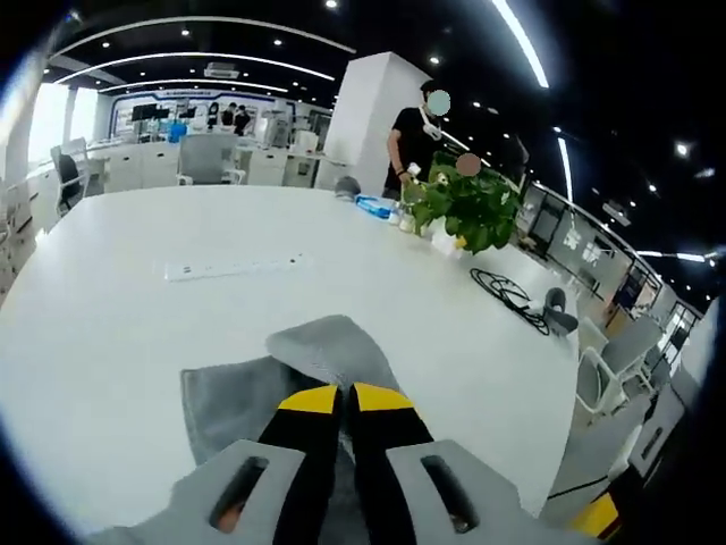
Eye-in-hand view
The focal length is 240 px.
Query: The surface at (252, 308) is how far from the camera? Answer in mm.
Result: 321mm.
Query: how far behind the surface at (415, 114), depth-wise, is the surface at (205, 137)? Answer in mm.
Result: 305mm.
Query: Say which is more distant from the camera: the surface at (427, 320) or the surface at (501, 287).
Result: The surface at (501, 287).
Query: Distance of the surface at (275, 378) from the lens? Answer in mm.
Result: 233mm.
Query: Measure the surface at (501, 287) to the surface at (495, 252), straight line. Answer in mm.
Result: 531mm.
